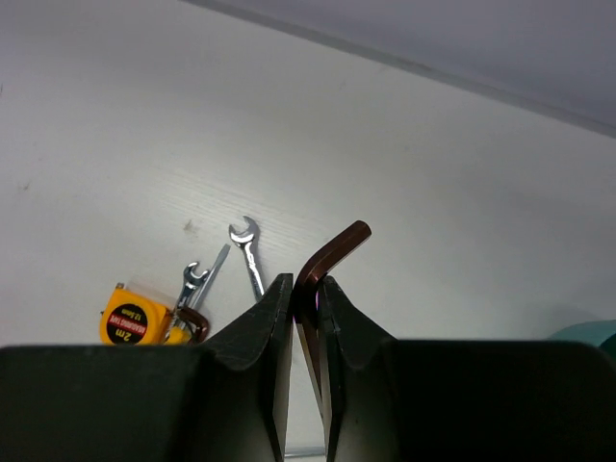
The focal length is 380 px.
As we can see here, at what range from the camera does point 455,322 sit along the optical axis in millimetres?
358

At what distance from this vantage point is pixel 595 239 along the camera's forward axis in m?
0.371

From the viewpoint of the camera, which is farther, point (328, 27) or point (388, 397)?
point (328, 27)

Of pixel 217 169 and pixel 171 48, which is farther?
pixel 171 48

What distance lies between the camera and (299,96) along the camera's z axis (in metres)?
0.424

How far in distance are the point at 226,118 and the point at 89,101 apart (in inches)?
6.52

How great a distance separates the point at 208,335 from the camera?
1.196ft

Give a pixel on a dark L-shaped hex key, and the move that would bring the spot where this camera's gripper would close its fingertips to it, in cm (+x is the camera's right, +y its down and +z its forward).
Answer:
[337,245], offset (1.2, -1.5, -0.5)

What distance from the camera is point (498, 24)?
0.357 m

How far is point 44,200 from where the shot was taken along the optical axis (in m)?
0.406

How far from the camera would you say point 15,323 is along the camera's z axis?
375 mm

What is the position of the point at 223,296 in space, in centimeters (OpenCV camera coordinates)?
(-7.9, 6.6, 37.3)

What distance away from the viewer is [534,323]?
1.163 feet

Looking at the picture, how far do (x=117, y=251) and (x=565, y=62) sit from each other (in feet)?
1.592

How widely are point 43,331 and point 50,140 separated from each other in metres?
0.211

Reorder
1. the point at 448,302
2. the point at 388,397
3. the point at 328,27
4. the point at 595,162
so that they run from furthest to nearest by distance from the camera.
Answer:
the point at 328,27 > the point at 595,162 > the point at 448,302 > the point at 388,397

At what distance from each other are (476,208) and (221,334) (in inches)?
14.07

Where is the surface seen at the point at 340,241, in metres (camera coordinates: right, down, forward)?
(0.014, 0.004, 0.146)
